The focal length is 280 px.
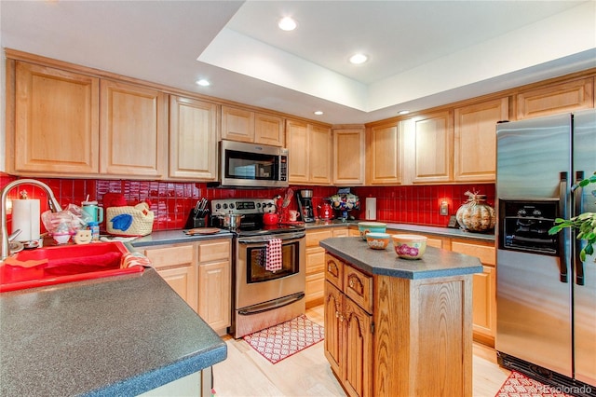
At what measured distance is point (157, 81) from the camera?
232 centimetres

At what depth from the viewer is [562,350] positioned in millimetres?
1842

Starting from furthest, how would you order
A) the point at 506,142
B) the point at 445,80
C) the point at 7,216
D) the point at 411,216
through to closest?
the point at 411,216
the point at 445,80
the point at 506,142
the point at 7,216

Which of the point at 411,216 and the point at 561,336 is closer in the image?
the point at 561,336

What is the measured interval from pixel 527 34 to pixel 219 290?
10.3 ft

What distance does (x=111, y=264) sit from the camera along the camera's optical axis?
1.52 m

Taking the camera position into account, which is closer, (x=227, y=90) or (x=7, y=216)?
(x=7, y=216)

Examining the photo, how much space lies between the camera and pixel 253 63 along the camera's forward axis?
7.22 ft

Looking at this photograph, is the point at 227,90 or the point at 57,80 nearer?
the point at 57,80

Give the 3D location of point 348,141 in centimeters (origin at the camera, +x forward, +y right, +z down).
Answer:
(365, 67, -76)

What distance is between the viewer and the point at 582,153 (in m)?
1.79

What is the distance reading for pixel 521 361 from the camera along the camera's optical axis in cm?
202

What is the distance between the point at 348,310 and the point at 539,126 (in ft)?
6.07

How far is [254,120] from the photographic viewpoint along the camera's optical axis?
116 inches

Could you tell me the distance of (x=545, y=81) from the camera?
219cm

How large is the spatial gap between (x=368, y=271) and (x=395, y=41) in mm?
1867

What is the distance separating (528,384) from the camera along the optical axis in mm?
1886

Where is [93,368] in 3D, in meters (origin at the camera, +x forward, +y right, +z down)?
(0.52, -0.38, 0.32)

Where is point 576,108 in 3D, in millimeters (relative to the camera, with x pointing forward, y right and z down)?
(2061, 2081, -671)

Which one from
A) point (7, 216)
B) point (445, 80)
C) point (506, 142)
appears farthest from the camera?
point (445, 80)

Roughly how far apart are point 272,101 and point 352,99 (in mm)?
853

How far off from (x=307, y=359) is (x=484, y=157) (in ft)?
7.68

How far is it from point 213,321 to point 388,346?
1.65 metres
